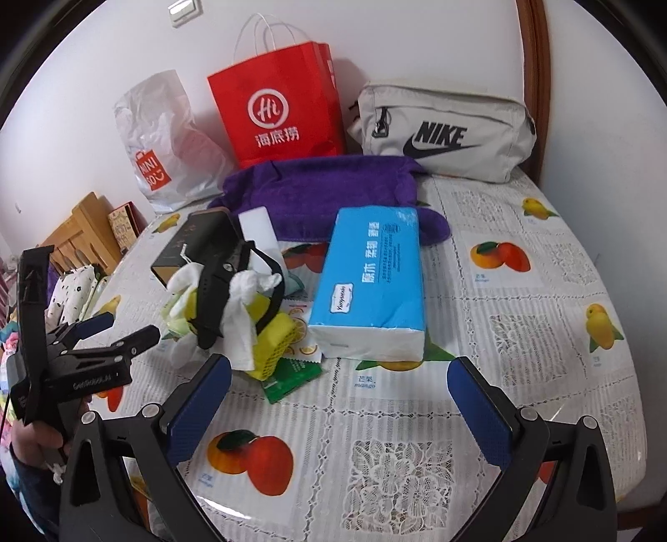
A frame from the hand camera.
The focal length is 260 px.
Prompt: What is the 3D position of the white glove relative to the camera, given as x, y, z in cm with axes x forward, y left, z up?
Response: (20.5, 8.0, -2.8)

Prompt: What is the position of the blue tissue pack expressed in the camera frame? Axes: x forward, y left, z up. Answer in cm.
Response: (20.0, -2.5, 0.0)

